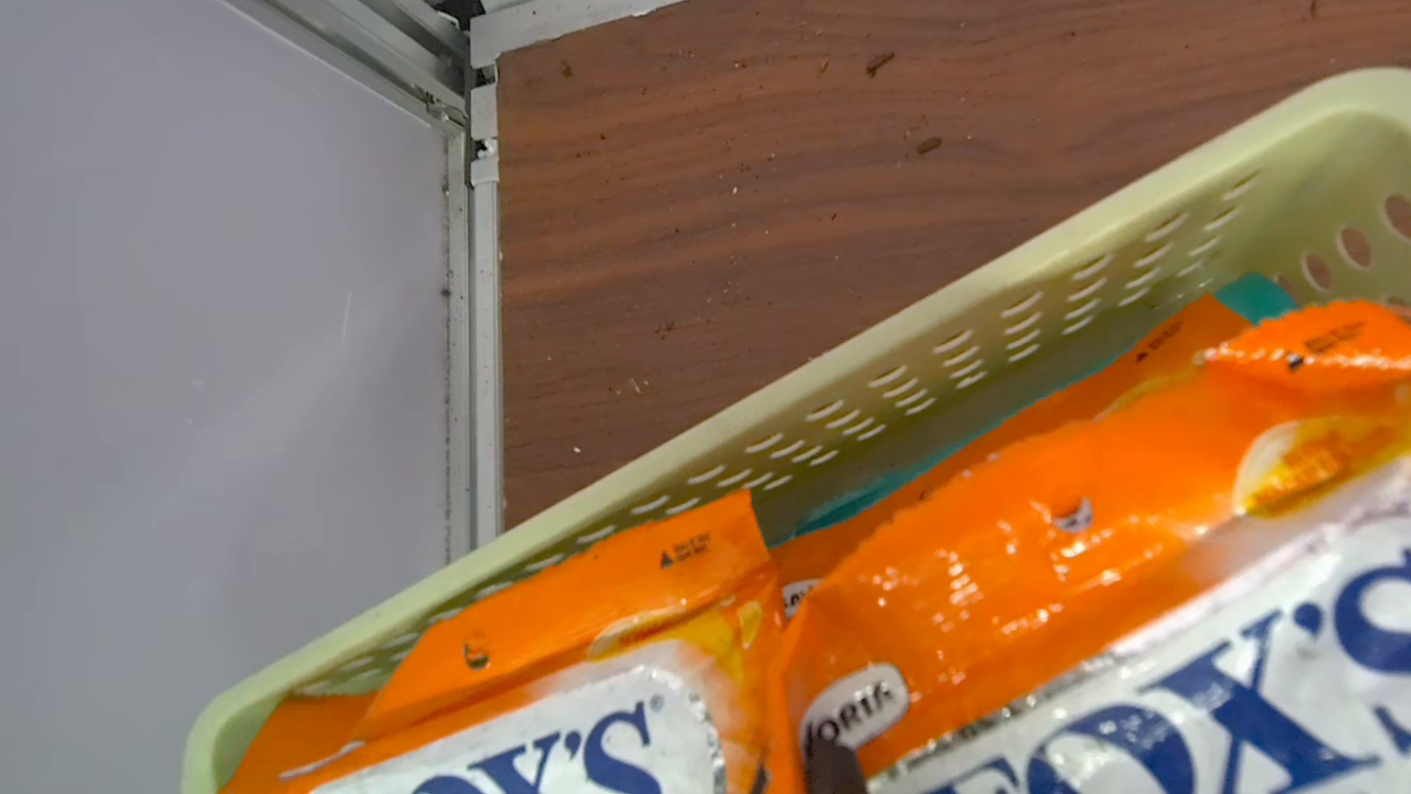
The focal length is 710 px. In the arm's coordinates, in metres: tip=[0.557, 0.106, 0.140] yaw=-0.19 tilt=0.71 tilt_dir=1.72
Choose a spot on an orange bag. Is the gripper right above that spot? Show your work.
Orange bag: pixel (1267, 656)
Going straight down, the gripper lands at: (910, 604)
Offset right in the image ≈ 0.058 m
Offset up in the image ≈ 0.013 m (as if seen from straight overhead; perspective puts the point's pixel below the landing spot)
Image right, in the arm's axes = (cos(yaw), sin(yaw)) = (cos(-0.19), sin(-0.19)) = (0.982, -0.189)
Image up, in the arm's axes = (-sin(yaw), cos(yaw)) = (0.189, 0.982)
Move = offset right × image right + offset up × image up = 0.058 × (0.982, -0.189) + 0.013 × (0.189, 0.982) = (0.059, 0.002) m
Goal = tip + move = (0.557, 0.106) + (0.059, 0.002) = (0.616, 0.108) m
Length of the move = √(0.059² + 0.002²) = 0.059 m
Lined up (within 0.02 m)? 0.059 ≥ 0.02, so no
